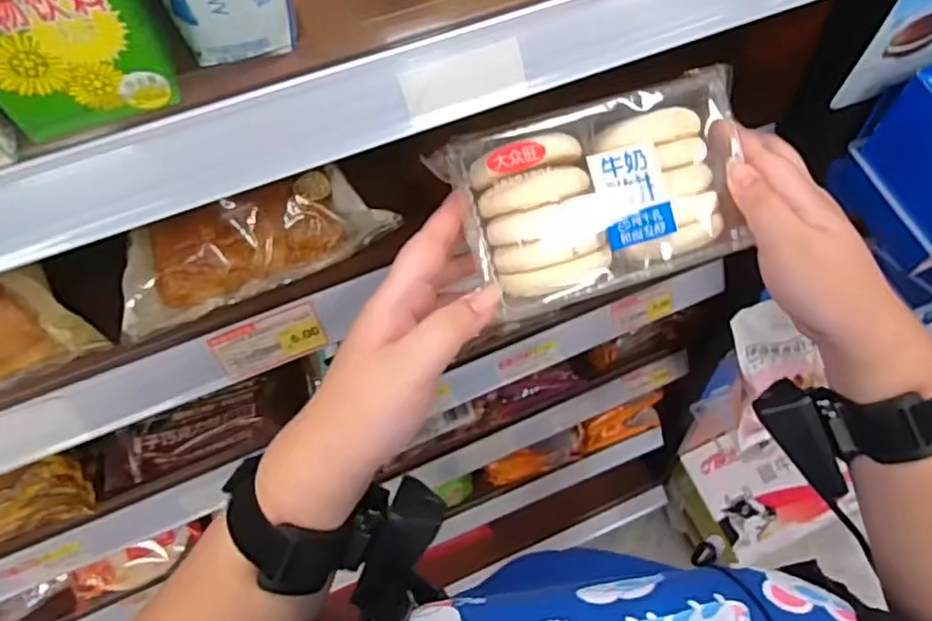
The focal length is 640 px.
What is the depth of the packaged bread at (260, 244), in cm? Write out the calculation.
Edge pixels: (122, 321), (400, 218)
Real size ≈ 18.8 cm
Apparent size = √((400 - 122)² + (321 - 218)²) = 296 px
Depth = focal length · real size / apparent size = 640 · 18.8 / 296 = 40.6 cm
